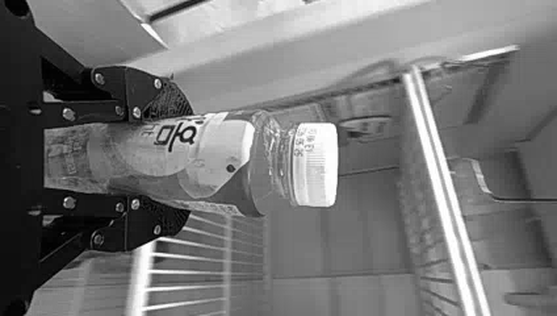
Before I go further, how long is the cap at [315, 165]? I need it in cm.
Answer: 3.9 centimetres
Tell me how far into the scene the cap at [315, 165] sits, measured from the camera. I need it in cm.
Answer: 12.7 centimetres
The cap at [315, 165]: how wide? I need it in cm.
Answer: 2.2 centimetres
